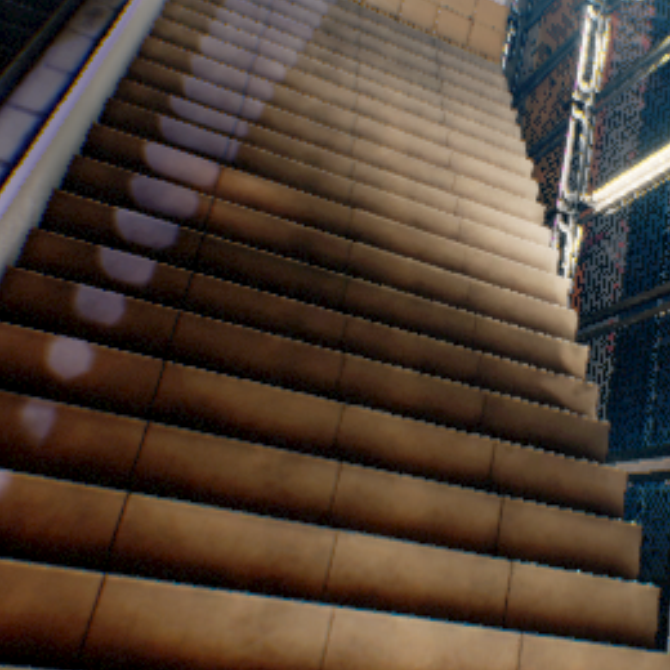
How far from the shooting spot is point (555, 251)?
24.5 feet

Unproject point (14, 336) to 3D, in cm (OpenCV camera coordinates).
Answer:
(-158, -3, 479)

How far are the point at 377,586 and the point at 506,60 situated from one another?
8504 mm

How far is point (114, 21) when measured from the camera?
248 inches

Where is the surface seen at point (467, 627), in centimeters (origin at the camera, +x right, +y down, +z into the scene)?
(71, 147, 432)

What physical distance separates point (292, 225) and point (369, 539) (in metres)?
2.66

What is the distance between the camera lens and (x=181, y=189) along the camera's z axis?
6.18 m

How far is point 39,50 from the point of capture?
5.56 meters

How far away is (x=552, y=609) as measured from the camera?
15.4ft

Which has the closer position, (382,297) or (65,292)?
(65,292)

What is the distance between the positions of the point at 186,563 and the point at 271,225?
2743 millimetres

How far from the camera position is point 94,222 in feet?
18.9

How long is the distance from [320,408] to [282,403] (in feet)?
0.74

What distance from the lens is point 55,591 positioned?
3.95 meters

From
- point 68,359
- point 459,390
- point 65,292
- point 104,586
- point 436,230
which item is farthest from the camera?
point 436,230

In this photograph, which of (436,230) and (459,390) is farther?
(436,230)

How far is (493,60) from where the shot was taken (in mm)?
10923

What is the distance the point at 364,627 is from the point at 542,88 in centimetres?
888

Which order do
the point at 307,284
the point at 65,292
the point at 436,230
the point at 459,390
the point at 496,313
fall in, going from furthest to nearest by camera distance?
1. the point at 436,230
2. the point at 496,313
3. the point at 307,284
4. the point at 459,390
5. the point at 65,292

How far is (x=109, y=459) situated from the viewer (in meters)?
4.55

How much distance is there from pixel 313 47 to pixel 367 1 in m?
2.22

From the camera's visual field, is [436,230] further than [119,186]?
Yes

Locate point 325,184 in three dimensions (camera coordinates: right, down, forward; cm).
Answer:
(-3, -129, 702)
